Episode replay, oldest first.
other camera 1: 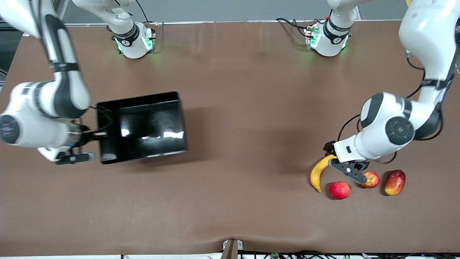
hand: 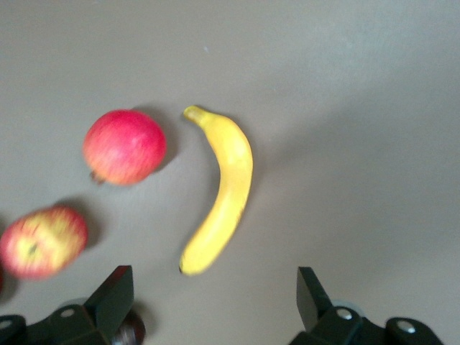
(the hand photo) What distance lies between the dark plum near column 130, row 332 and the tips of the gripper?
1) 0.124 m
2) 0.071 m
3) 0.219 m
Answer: 3
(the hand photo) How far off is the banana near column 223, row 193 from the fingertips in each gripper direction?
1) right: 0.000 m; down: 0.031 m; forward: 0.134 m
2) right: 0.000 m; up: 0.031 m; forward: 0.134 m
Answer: 2
